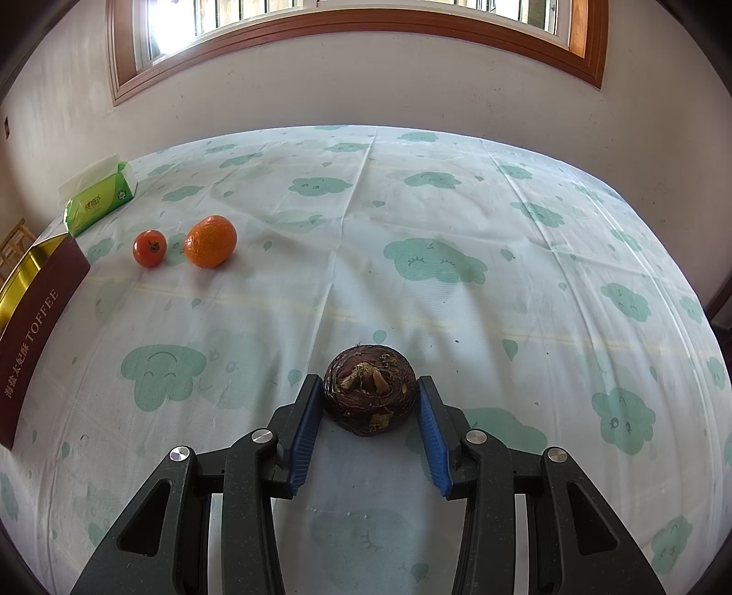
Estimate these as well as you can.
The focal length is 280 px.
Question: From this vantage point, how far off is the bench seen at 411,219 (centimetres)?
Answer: around 21.9 centimetres

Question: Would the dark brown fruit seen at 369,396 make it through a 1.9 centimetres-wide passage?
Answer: no

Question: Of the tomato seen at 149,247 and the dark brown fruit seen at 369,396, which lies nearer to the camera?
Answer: the dark brown fruit

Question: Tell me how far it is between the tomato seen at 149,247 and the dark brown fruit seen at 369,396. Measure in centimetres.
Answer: around 20.6 centimetres

